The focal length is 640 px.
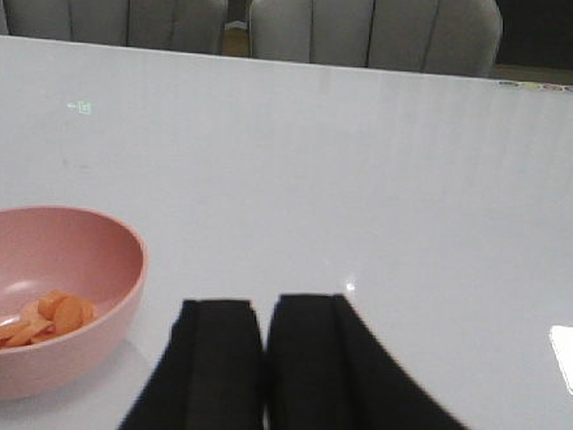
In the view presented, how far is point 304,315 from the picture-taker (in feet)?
0.374

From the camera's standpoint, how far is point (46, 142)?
24.05 inches

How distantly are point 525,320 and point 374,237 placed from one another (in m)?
0.123

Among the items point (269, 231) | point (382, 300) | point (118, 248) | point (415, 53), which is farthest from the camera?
point (415, 53)

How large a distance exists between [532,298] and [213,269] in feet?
0.708

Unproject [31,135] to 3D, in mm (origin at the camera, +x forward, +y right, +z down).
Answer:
(621, -253, -78)

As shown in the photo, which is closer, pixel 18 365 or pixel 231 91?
pixel 18 365

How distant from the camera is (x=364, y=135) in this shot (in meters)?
0.676

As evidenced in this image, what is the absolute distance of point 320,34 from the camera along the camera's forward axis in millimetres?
1290

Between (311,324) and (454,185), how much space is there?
0.502 metres

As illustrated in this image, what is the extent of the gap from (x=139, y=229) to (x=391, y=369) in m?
0.410

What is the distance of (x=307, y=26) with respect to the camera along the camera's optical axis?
1.271 meters

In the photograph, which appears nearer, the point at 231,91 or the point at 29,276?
the point at 29,276

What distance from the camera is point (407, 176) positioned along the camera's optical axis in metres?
0.599

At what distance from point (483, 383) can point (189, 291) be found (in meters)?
0.186

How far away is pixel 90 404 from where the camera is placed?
336 millimetres

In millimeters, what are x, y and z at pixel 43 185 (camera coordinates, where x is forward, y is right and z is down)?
(535, -207, -25)

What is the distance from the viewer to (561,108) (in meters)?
0.786

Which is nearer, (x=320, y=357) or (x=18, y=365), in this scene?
(x=320, y=357)

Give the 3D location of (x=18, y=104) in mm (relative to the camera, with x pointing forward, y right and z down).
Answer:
(690, -297, -122)

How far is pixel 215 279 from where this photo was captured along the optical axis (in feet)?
1.432

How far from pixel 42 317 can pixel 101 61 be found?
0.554 m

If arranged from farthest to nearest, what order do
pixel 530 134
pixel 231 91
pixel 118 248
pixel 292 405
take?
pixel 231 91 → pixel 530 134 → pixel 118 248 → pixel 292 405
